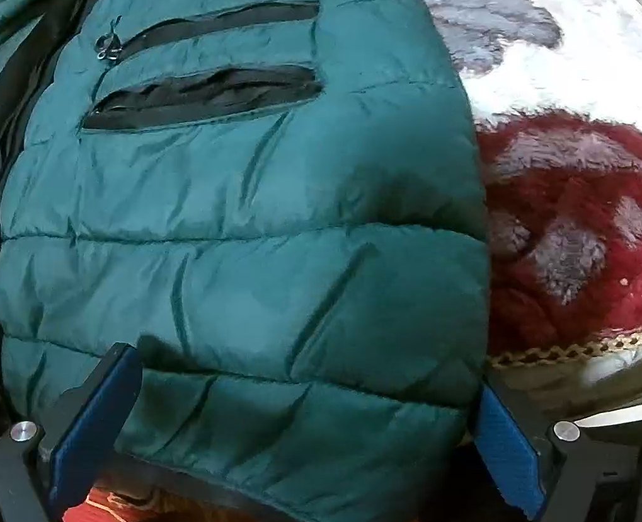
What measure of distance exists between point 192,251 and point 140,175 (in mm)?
38

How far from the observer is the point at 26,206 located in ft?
0.457

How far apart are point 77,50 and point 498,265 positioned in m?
0.241

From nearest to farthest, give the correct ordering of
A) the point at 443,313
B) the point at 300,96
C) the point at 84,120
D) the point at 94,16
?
the point at 443,313 < the point at 300,96 < the point at 84,120 < the point at 94,16

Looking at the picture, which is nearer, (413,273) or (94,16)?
(413,273)

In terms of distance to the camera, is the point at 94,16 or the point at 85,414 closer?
the point at 85,414

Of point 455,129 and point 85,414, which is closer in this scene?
point 85,414

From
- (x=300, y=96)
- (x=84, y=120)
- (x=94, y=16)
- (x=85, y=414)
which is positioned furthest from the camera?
(x=94, y=16)

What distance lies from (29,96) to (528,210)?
260mm

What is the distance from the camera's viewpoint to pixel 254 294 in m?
0.105

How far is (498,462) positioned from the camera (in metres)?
0.078

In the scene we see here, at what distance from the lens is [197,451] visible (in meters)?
0.108

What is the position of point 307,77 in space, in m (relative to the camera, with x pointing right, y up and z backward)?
(-0.004, 0.062, -0.121)

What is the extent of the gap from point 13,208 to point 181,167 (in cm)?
10.1

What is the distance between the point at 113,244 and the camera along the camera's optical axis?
4.98 inches

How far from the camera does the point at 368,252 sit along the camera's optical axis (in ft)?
0.320

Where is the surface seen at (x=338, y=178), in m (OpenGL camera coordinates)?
(0.005, 0.022, -0.103)

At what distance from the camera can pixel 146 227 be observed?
4.79 inches

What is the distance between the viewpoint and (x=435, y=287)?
0.309 ft

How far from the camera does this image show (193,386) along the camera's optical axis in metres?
0.111

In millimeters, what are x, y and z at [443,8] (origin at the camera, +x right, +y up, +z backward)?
(63, 122, -155)

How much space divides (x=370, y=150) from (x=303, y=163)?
0.063ft

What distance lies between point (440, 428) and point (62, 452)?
3.43 inches
